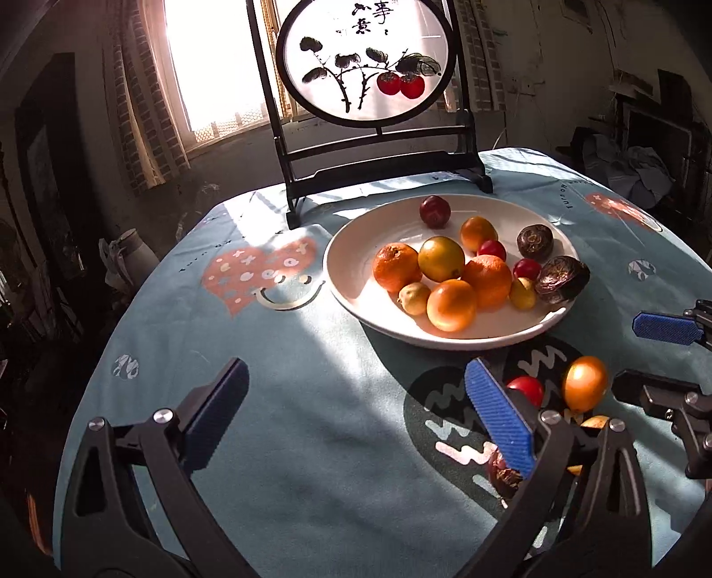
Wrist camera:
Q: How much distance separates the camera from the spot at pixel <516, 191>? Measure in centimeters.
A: 40.0 centimeters.
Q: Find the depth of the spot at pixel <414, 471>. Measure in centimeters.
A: 13.1 centimeters.
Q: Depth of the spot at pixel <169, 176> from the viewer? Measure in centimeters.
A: 86.2 centimeters.
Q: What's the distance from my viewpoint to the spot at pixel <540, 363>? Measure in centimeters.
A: 16.3 centimeters.
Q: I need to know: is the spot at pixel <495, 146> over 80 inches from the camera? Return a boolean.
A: False
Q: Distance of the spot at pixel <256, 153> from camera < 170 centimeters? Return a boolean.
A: True
